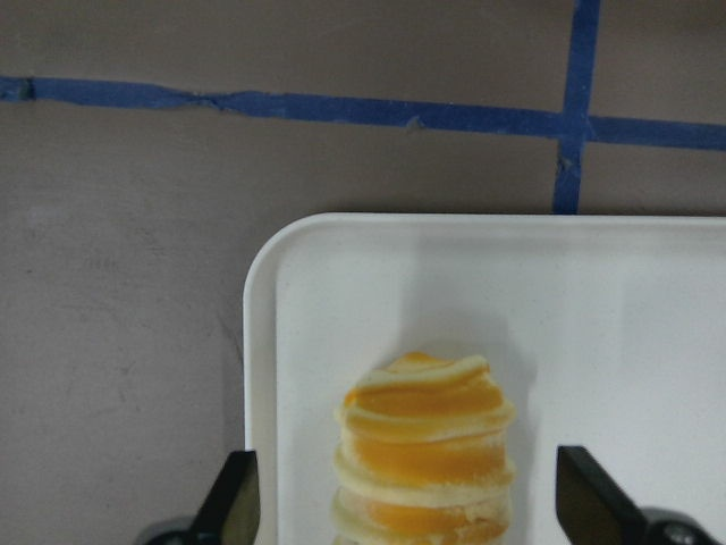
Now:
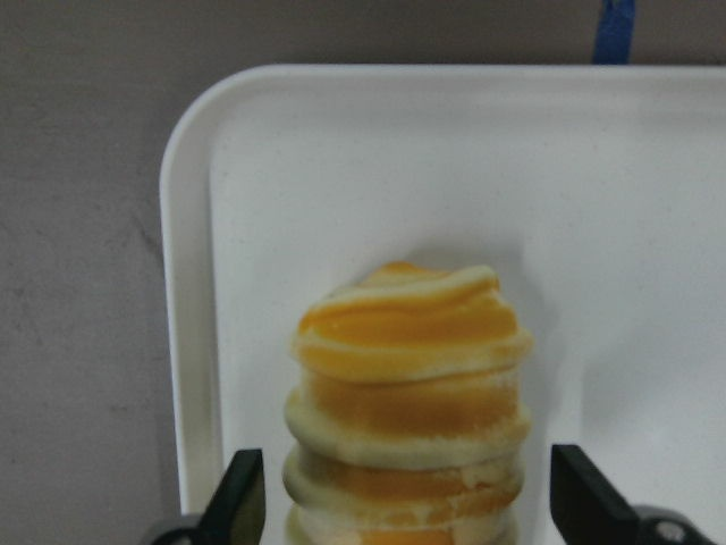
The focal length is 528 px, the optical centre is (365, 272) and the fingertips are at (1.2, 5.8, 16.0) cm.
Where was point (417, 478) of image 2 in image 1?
[433, 514]
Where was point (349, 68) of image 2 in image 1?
[382, 217]
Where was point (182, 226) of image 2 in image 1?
[256, 324]
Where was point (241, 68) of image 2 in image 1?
[304, 215]
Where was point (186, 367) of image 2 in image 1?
[256, 430]
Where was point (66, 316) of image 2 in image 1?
[159, 389]
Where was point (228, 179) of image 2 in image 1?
[290, 289]
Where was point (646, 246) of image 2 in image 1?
[597, 338]
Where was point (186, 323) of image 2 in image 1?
[256, 396]
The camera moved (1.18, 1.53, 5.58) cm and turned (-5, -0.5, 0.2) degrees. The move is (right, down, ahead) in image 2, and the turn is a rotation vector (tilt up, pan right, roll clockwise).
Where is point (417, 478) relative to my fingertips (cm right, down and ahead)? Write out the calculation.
Match in image 1: (433, 514)
Lens distortion: small
Corrected for the turn = (433, 514) rotated by (5, 0.5, -0.2) degrees = (436, 460)
Disparity in x = 436 − 417 = 19 px
Pixels from centre = 436 − 365 = 71 px
Depth = (focal length × move right − pixels from centre × move ahead) ÷ disparity = (528 × 1.18 − 71 × 5.58) ÷ 19 = (623.04 − 396.18) ÷ 19 = 226.86 ÷ 19 = 11.9 cm
Right of the camera = (x − centre x) × depth ÷ focal length = (417 − 365) × 11.9 ÷ 528 = 1.2 cm
Down from the camera = (y − centre y) × depth ÷ focal length = (478 − 272) × 11.9 ÷ 528 = 4.6 cm
Offset = (right, down, depth) − fingertips = (1.2, 4.6, 11.9) − (1.2, 5.8, 16.0) = (0.0, -1.2, -4.1) cm
Between the fingers? maybe
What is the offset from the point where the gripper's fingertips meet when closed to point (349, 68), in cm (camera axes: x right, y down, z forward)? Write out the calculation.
Match in image 1: (382, 217)
Lens distortion: small
Corrected for the turn = (382, 217) rotated by (5, 0.5, -0.2) degrees = (387, 170)
Disparity in y = 170 − 68 = 102 px
Pixels from centre = 170 − 272 = -102 px
Depth = (focal length × move down − pixels from centre × move ahead) ÷ disparity = (528 × 1.53 − (-102) × 5.58) ÷ 102 = (807.84 − (-569.16)) ÷ 102 = 1377 ÷ 102 = 13.5 cm
Right of the camera = (x − centre x) × depth ÷ focal length = (349 − 365) × 13.5 ÷ 528 = -0.4 cm
Down from the camera = (y − centre y) × depth ÷ focal length = (68 − 272) × 13.5 ÷ 528 = -5.2 cm
Offset = (right, down, depth) − fingertips = (-0.4, -5.2, 13.5) − (1.2, 5.8, 16.0) = (-1.6, -11.0, -2.5) cm
Between the fingers? no
